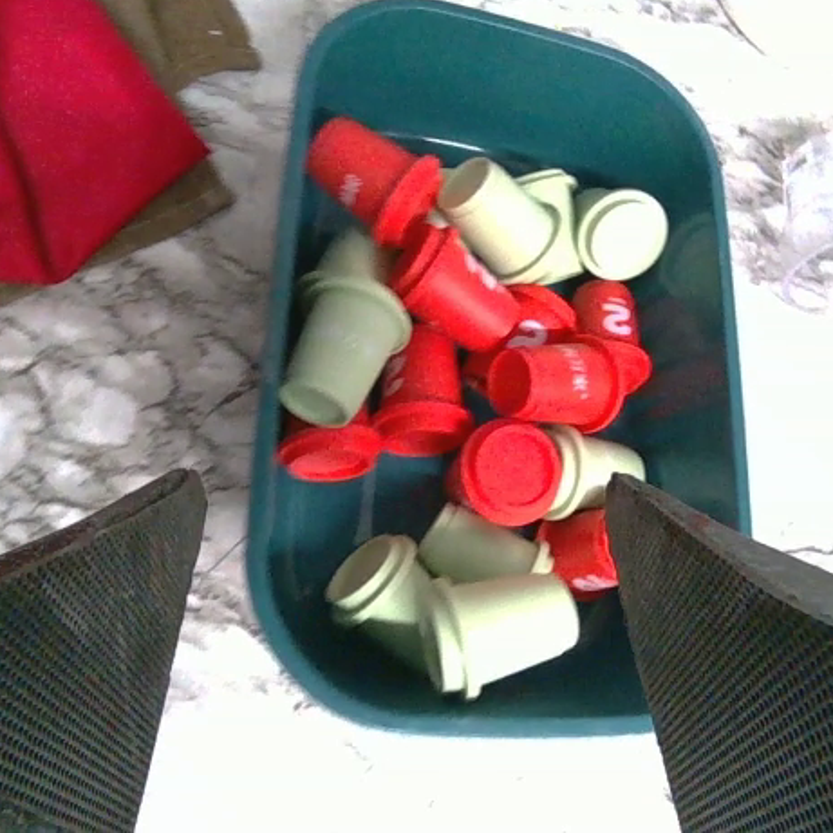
forward reach from fingertips to the red cloth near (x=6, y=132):
139 millimetres.
the red cloth lateral side relative to the gripper:
Left.
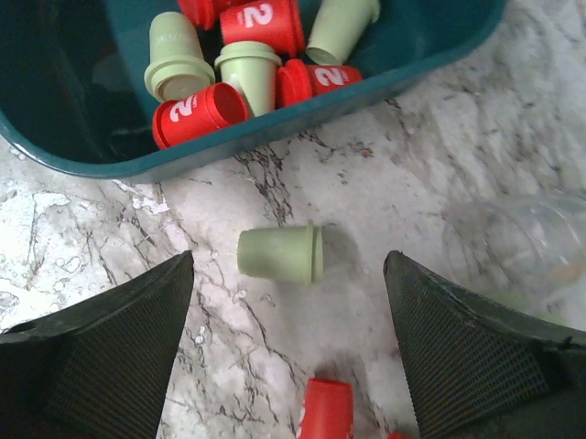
forward reach from fingertips to the red pod near (x=269, y=22):
118 millimetres.
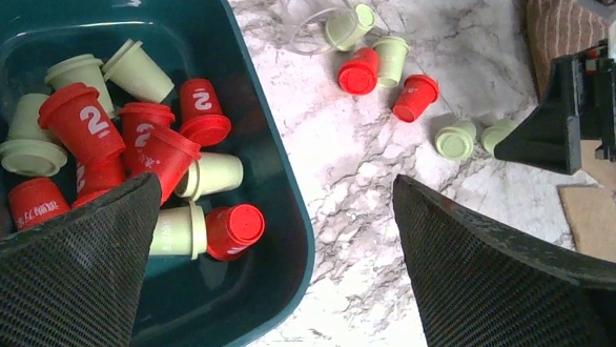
forward reach from fingertips to the red pod near (x=206, y=125):
100 millimetres.
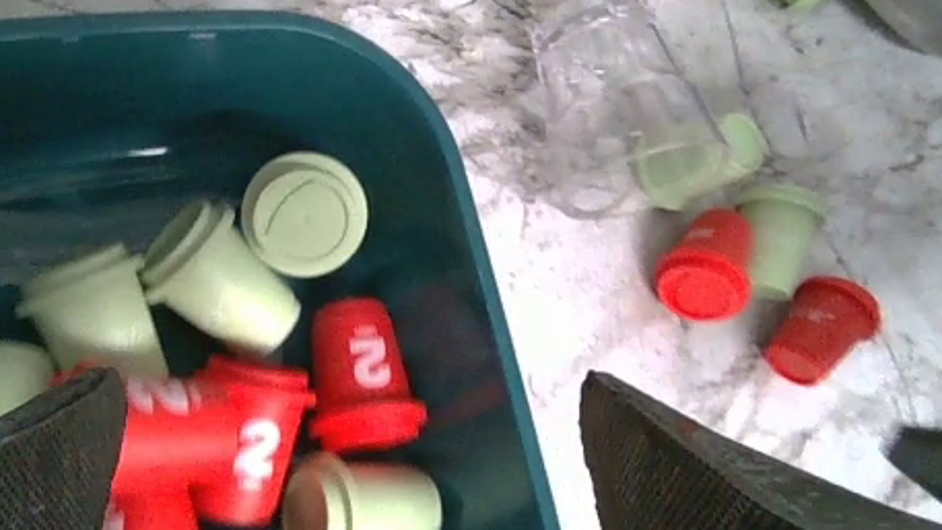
forward reach from fingertips to the red pod near (x=369, y=411):
41 millimetres.
